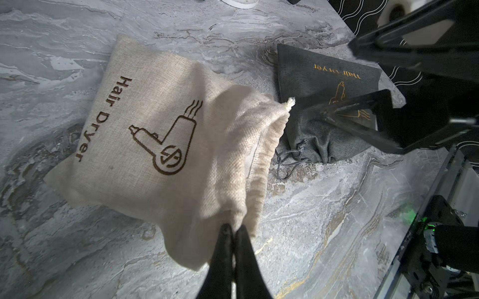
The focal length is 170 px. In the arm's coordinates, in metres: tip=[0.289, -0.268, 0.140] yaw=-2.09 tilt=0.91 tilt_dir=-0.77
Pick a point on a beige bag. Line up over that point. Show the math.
Beige bag: at (170, 160)
Where the gripper would land: (204, 226)
Error right in the image: about -0.045 m
Error up in the image: about 0.057 m
Image right, in the arm's axes = (cos(yaw), sin(yaw)) = (cos(-2.09), sin(-2.09)) = (-0.496, -0.868)
Image up, in the arm's axes = (-sin(yaw), cos(yaw)) = (0.868, -0.496)
Move = error right * image right + error up * image up = -0.045 * (-0.496, -0.868) + 0.057 * (0.868, -0.496) = (0.072, 0.011) m
New position = tip + move = (0.289, -0.268) + (0.072, 0.011) = (0.361, -0.257) m
Distance to move = sqrt(0.072^2 + 0.011^2) = 0.073 m
Lined up to begin with (within 0.02 m)? 0.073 >= 0.02, so no
